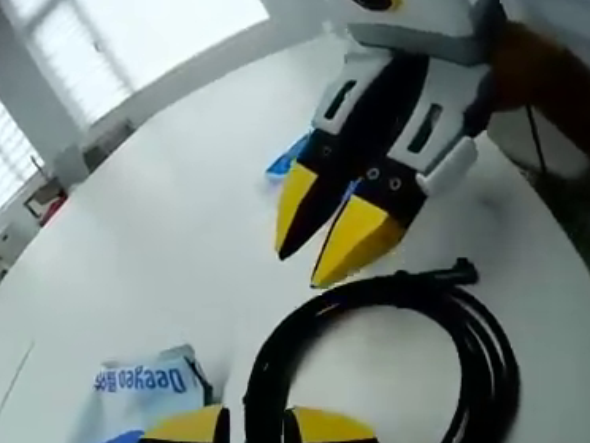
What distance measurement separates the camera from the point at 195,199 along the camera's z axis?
1.381ft

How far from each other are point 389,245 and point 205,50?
223.7 centimetres

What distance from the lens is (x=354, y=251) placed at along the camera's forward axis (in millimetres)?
147

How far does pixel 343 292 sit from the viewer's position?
7.36 inches

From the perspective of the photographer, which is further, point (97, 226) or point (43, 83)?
point (43, 83)

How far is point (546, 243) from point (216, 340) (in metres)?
0.225

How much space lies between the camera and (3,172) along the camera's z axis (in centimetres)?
270.1

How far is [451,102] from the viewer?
13.3 centimetres

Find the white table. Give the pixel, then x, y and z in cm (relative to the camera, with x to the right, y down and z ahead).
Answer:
[160, 232], at (-16.4, 1.2, 39.3)

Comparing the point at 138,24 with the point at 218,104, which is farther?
the point at 138,24

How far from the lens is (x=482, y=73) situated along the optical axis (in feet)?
0.406

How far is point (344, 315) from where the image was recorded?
191 millimetres

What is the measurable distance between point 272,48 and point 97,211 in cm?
171.0

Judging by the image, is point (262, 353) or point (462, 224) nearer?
point (262, 353)

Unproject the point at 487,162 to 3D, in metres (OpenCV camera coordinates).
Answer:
(0.159, -0.051, 0.243)

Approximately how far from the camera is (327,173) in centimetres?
17.1

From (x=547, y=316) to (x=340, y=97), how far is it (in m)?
0.161

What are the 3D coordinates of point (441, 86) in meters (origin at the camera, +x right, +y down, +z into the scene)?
(0.069, -0.063, 0.138)
